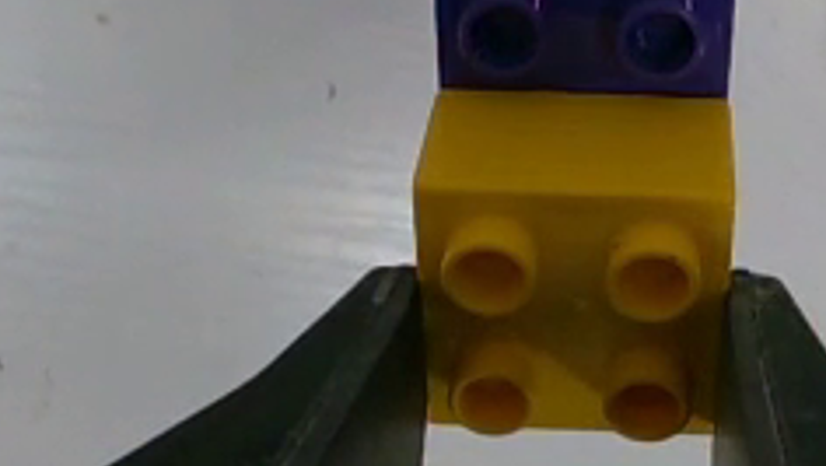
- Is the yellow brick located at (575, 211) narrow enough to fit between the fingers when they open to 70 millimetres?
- yes
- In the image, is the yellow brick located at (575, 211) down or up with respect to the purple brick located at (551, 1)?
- down
